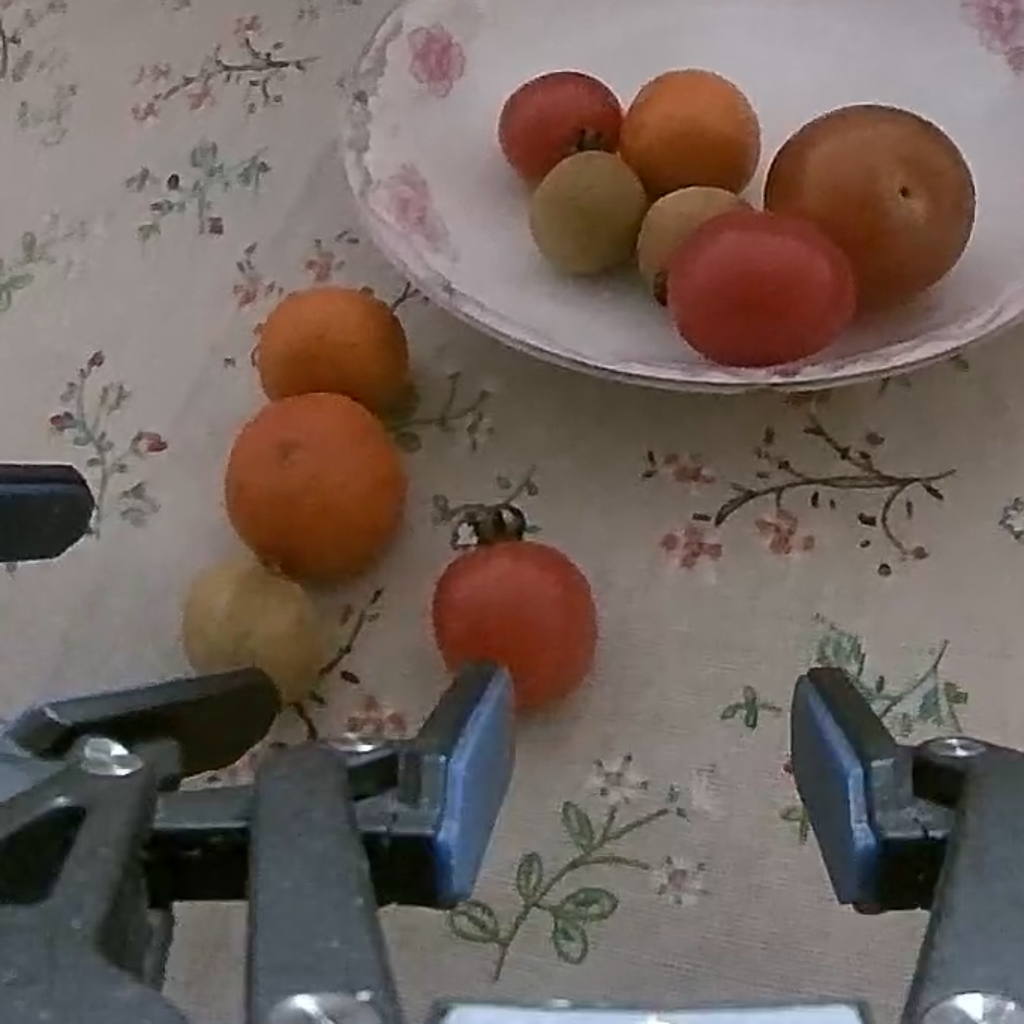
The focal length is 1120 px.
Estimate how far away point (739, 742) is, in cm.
19.5
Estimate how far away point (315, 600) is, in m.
0.215
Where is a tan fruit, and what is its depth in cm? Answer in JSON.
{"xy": [243, 612], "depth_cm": 19.0}
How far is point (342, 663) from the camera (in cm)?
20.8
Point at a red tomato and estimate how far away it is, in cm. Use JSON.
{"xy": [550, 119], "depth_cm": 24.8}
